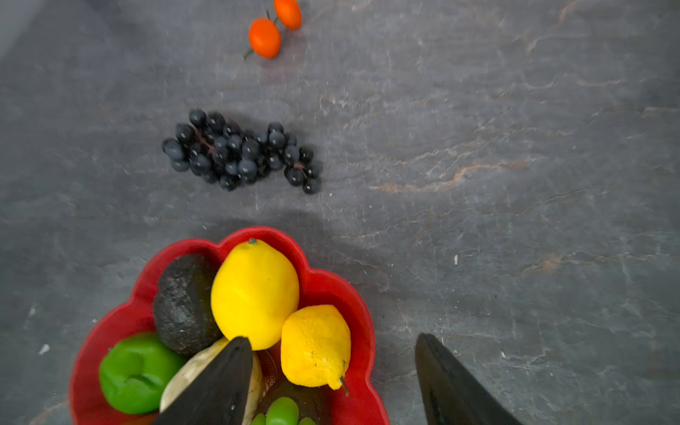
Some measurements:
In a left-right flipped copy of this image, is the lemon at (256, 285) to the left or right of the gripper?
right

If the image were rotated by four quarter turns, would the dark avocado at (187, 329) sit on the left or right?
left

